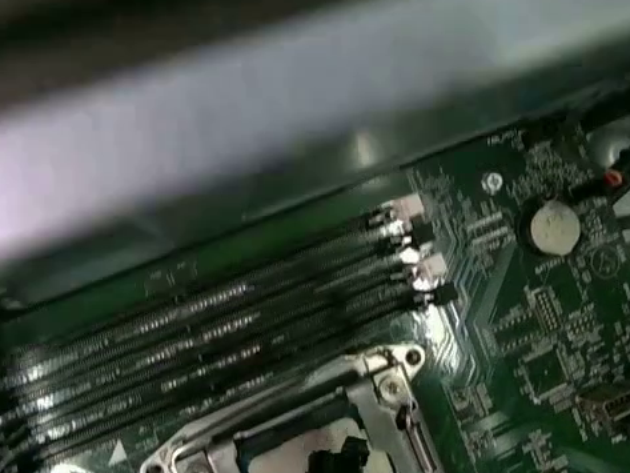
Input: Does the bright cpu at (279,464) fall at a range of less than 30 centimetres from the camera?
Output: Yes
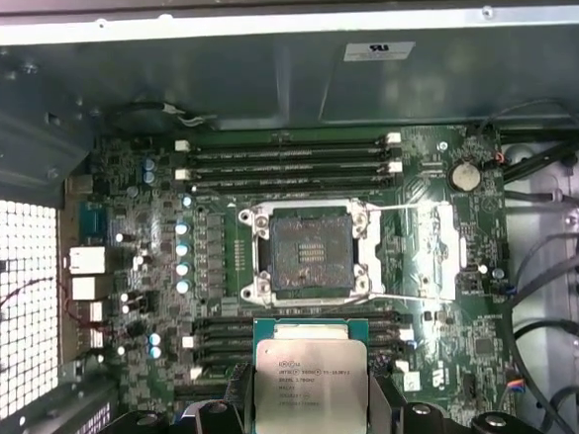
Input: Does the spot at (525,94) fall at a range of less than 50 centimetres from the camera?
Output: Yes
